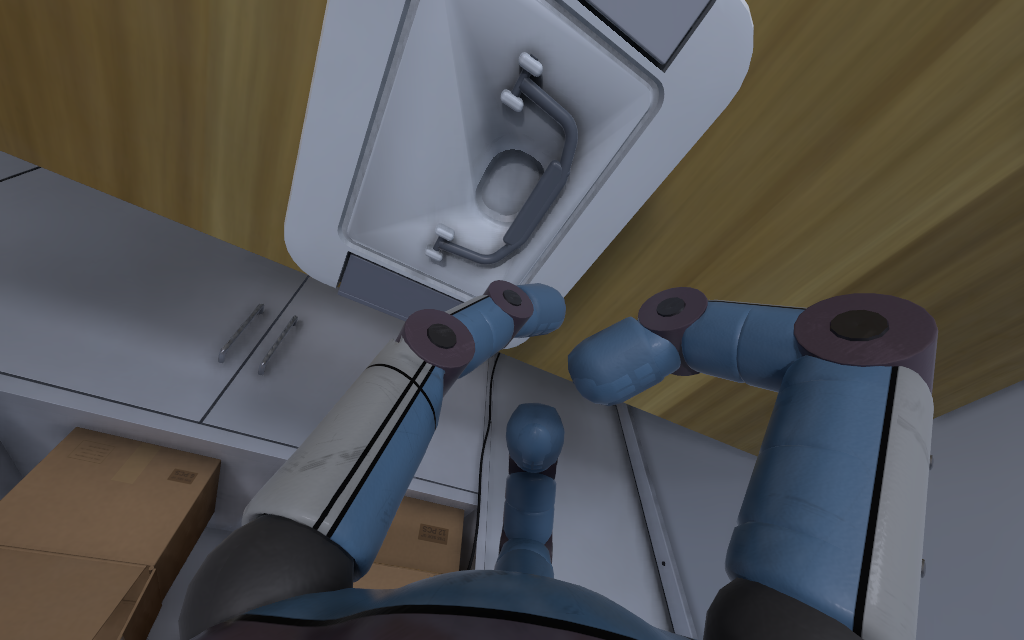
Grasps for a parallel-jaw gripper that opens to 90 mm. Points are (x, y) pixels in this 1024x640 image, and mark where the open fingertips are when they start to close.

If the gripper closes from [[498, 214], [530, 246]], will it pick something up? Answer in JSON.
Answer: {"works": true}

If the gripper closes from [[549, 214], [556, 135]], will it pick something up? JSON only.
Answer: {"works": false, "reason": "slips"}

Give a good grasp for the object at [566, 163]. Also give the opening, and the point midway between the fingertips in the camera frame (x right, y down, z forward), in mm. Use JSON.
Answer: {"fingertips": [[507, 189], [560, 219]], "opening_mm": 35, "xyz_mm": [13, -64, 204]}

